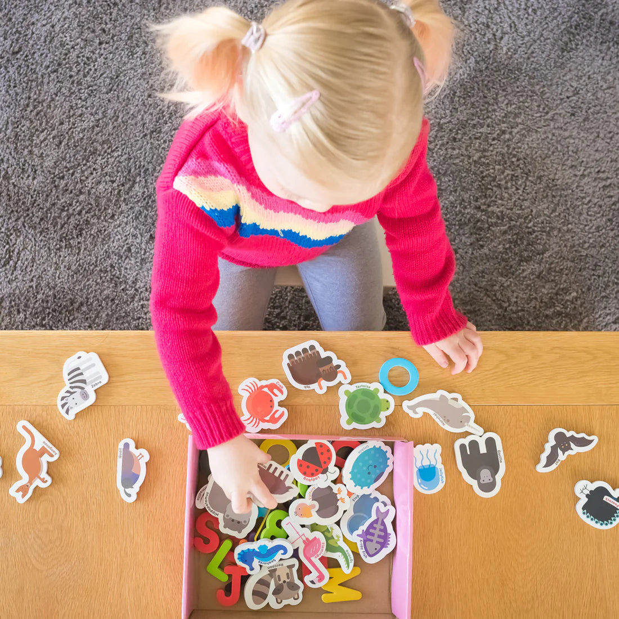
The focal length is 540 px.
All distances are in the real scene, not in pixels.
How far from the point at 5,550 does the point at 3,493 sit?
0.06m

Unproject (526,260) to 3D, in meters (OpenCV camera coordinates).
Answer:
(0.48, -0.11, 1.19)

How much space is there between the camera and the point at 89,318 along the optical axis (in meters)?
1.15

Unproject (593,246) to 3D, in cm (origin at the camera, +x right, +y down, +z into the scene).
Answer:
(63, -14, 120)

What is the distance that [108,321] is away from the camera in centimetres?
115

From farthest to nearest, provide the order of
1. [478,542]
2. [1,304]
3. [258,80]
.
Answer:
[1,304] > [478,542] > [258,80]

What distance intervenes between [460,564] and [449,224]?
0.77 m

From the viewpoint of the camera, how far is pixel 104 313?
1.15 metres

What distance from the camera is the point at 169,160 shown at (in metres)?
0.62

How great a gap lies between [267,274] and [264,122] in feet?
1.43

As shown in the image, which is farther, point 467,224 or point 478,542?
point 467,224

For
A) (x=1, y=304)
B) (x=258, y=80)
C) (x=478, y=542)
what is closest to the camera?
(x=258, y=80)

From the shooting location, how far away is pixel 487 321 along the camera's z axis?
1179 millimetres

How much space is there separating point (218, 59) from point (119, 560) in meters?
0.54

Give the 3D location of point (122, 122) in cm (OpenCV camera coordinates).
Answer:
(-42, -42, 121)

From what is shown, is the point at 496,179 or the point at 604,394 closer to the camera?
the point at 604,394

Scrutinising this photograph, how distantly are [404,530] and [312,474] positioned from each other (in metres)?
0.12

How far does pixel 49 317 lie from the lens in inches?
45.1

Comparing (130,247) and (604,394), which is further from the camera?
(130,247)

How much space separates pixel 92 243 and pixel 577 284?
1.06 meters

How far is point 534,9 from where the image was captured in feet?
4.20

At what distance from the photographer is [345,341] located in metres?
0.68

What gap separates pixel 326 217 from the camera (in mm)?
654
